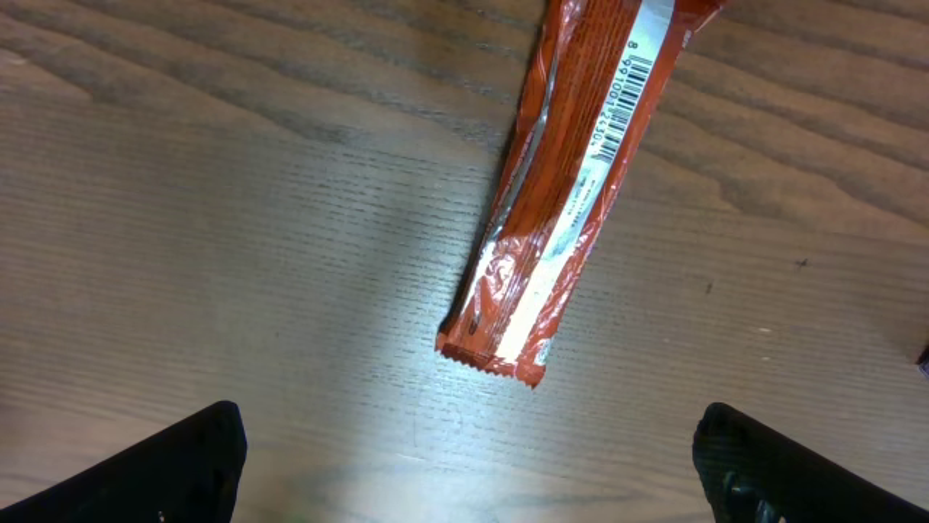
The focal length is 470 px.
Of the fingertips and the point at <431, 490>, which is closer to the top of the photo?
The fingertips
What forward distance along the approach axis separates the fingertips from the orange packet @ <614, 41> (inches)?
3.0 in
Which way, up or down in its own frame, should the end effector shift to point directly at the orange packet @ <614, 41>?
Up
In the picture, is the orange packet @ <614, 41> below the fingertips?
No
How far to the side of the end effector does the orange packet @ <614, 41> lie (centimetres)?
Right 4.2 cm
